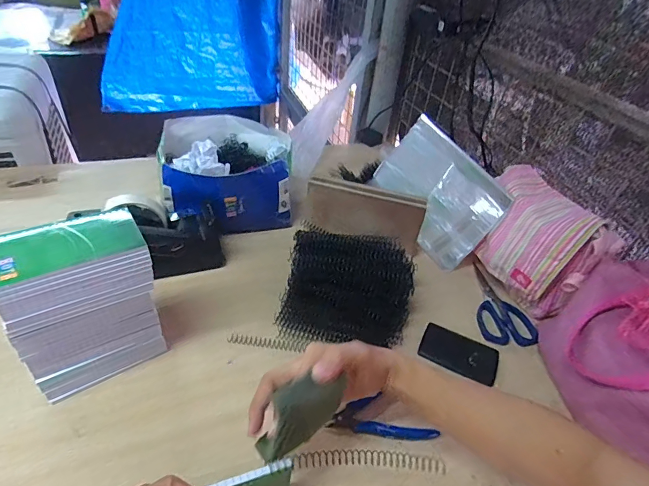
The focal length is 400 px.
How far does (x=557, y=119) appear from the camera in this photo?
668 mm

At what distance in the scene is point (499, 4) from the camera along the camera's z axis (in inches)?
30.64

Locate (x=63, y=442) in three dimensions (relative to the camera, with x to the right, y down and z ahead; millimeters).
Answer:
(-275, 211, 424)

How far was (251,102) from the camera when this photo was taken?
6.916 feet

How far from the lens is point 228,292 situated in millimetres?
619

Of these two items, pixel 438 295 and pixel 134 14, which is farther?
pixel 134 14

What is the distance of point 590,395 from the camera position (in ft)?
1.594

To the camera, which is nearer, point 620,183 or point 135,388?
point 135,388

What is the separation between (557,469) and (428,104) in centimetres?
86.0

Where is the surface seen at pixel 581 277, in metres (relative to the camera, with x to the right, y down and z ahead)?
(0.364, 0.049, 0.569)

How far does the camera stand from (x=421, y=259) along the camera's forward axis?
0.726 meters

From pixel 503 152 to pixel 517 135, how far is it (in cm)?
4.5

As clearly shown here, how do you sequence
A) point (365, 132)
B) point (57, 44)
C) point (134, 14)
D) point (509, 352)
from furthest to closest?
point (57, 44)
point (134, 14)
point (365, 132)
point (509, 352)

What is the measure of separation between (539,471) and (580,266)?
1.042 ft

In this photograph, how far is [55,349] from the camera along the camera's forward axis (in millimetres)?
429

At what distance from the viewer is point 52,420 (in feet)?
1.446

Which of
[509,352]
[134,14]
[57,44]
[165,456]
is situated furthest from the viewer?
[57,44]

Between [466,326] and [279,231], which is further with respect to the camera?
[279,231]

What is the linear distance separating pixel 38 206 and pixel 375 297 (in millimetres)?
620

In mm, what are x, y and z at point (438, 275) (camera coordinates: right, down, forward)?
(197, 56, 693)

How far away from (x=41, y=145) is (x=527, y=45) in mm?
992

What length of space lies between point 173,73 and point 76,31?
21.52 inches

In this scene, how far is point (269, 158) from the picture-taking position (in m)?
0.790
